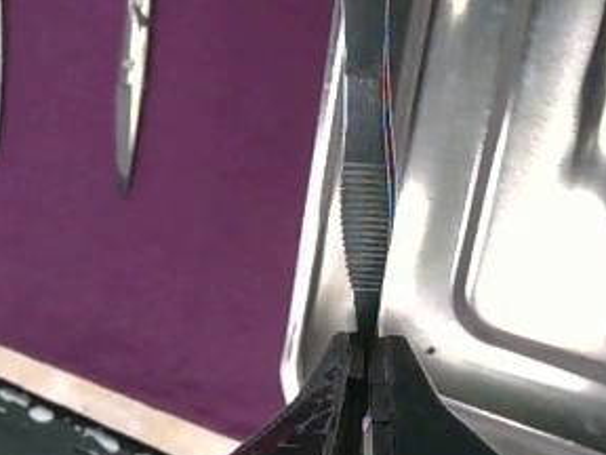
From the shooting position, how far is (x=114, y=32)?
28.9 cm

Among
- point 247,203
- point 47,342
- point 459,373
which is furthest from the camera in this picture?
point 47,342

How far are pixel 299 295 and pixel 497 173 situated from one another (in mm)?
67

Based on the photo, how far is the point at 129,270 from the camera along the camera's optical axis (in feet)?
1.016

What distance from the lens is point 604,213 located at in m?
0.222

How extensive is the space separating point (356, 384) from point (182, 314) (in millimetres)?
191

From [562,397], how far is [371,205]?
141 millimetres

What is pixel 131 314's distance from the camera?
12.36 inches

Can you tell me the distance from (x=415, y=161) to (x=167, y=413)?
0.144m

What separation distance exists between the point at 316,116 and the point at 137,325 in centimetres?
11.1

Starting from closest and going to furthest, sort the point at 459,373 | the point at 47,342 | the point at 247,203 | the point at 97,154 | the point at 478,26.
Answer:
the point at 478,26
the point at 459,373
the point at 247,203
the point at 97,154
the point at 47,342

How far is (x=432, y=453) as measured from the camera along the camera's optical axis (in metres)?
0.090

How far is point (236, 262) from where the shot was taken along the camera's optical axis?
0.938 feet

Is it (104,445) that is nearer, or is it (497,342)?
(497,342)

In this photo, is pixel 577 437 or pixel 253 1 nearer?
pixel 577 437

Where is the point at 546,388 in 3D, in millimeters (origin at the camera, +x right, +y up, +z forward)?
(73, -49, 242)

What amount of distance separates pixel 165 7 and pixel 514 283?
0.471 ft

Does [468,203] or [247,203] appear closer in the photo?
[468,203]

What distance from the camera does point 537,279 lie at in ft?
0.772

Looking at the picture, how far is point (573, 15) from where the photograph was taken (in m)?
0.214

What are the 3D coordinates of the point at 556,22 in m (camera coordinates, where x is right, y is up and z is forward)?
(0.068, 0.055, 0.217)

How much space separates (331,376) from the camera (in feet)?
0.399

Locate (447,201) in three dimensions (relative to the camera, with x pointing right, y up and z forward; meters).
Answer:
(0.043, 0.008, 0.243)
